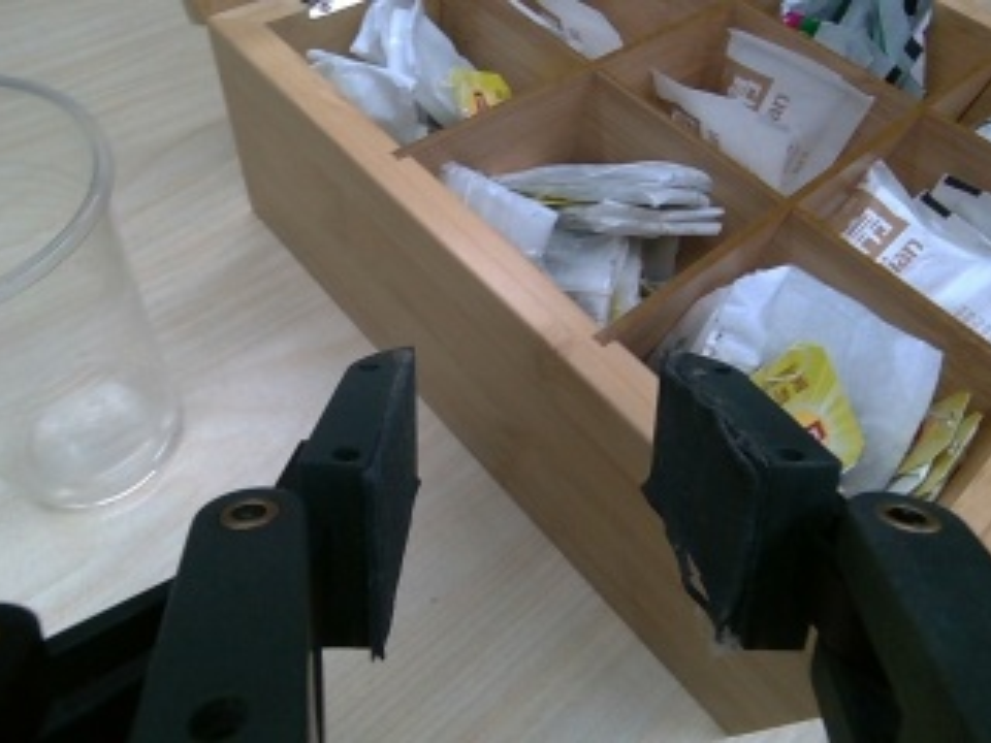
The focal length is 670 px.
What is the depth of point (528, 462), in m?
0.177
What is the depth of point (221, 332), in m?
0.221
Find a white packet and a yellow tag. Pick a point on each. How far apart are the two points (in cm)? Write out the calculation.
White packet: at (509, 208), depth ≈ 16.1 cm
Yellow tag: at (800, 379), depth ≈ 13.4 cm
Offset across the image ≈ 7.0 cm
Depth offset = 16.1 − 13.4 = 2.7 cm
Distance = √(offset across the image² + depth offset²) = √(7.0² + 2.7²) = 7.5 cm
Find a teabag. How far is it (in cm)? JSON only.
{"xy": [791, 88], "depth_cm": 21.4}
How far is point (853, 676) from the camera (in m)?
0.068
